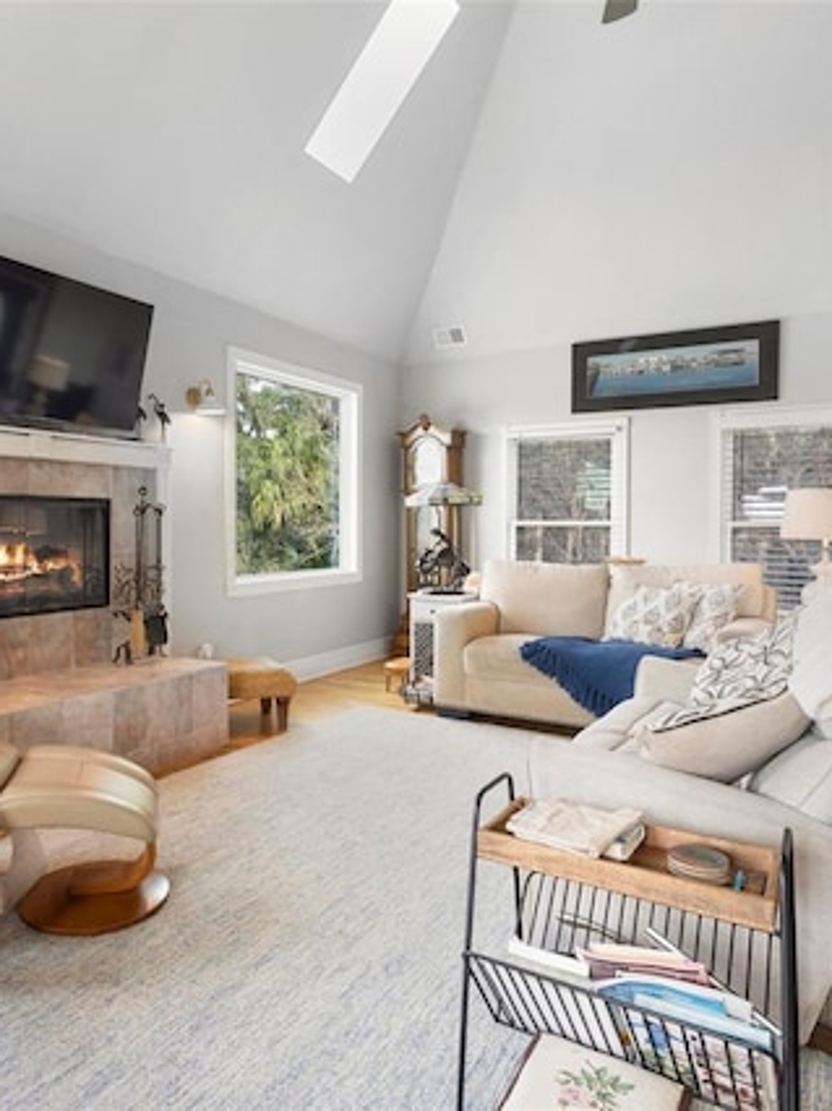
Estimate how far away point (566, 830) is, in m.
1.71
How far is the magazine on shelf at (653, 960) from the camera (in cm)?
154.5
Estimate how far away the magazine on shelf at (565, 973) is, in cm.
161.9
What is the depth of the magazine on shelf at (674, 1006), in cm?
146.7
